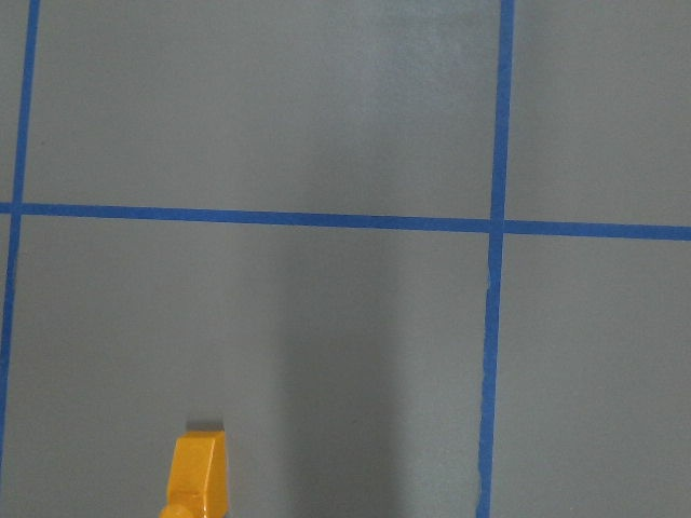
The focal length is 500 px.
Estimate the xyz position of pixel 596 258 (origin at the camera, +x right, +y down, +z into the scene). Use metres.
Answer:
(0.181, 0.001, 0.363)

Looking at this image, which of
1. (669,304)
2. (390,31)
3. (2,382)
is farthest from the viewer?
(2,382)

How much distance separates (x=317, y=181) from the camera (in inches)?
15.47

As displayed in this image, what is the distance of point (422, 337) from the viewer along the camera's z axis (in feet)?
1.240

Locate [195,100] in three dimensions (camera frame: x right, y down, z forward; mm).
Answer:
(-124, -128, 409)

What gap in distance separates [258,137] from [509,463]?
12.36 inches

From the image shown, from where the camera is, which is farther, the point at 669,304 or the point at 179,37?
the point at 179,37

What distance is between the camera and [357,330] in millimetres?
385

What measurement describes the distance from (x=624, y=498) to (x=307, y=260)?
0.288m

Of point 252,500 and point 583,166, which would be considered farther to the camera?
point 252,500

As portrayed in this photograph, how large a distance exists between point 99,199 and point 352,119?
0.221 meters

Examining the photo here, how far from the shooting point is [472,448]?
0.370 m

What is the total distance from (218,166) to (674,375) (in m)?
0.375

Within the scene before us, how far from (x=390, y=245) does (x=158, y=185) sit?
0.648ft

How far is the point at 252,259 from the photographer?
1.306ft

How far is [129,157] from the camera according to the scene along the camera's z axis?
416 millimetres

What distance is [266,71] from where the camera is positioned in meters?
0.402

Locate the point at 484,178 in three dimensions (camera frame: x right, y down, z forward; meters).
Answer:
(0.103, -0.059, 0.375)

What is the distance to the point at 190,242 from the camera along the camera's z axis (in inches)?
15.97

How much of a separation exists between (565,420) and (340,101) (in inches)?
11.52

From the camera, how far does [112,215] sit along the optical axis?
0.416 m

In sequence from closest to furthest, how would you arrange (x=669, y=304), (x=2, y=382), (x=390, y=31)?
(x=669, y=304) < (x=390, y=31) < (x=2, y=382)
